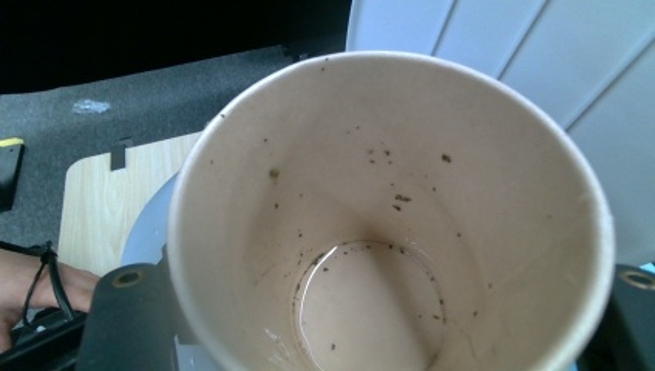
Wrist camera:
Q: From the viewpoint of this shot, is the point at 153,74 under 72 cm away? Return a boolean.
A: false
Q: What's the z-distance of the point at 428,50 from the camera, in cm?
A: 16 cm
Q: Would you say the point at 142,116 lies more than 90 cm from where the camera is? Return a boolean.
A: true
